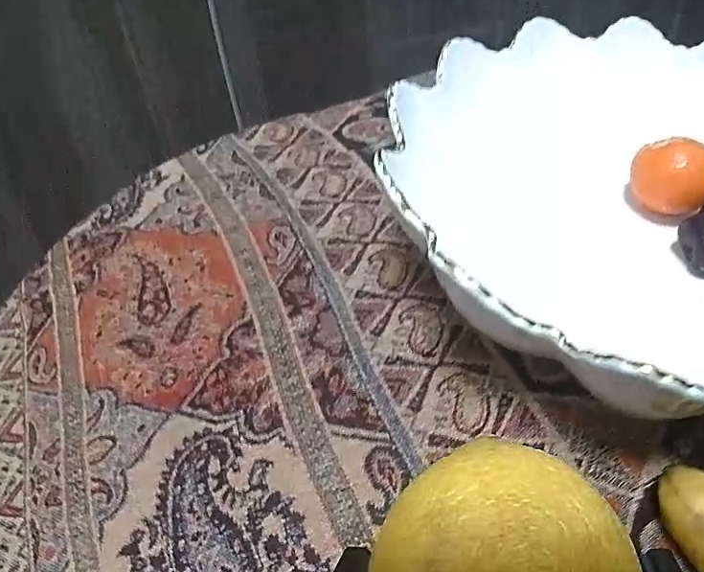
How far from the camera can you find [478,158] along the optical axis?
0.939ft

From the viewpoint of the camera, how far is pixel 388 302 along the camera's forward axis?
266 mm

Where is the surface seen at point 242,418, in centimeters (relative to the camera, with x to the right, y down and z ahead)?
(-4.5, 5.1, 23.3)

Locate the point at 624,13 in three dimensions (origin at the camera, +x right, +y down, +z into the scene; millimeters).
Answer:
(241, -281, 493)

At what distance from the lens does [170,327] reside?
0.279m

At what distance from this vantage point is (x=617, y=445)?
7.68 inches

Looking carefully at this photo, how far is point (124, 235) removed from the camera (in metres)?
0.341

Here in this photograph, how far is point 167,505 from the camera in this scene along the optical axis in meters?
0.210

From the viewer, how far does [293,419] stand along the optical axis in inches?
9.02

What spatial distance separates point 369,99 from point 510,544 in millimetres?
375

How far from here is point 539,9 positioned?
467 millimetres

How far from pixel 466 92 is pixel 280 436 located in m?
0.193

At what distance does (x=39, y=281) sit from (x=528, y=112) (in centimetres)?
30.1

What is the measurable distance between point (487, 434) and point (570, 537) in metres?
0.129

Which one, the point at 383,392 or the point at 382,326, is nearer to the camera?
the point at 383,392

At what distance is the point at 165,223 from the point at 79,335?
87 mm

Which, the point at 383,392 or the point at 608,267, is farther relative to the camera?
the point at 608,267

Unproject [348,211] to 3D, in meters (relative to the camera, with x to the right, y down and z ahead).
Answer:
(-0.003, -0.040, 0.316)

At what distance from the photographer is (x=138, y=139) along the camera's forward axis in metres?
0.424

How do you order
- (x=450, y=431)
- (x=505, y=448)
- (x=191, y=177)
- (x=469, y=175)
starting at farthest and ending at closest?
(x=191, y=177) → (x=469, y=175) → (x=450, y=431) → (x=505, y=448)

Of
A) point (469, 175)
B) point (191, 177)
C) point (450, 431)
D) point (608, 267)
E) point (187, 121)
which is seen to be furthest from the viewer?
point (187, 121)

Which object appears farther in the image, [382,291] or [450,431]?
[382,291]

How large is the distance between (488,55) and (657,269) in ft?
0.496
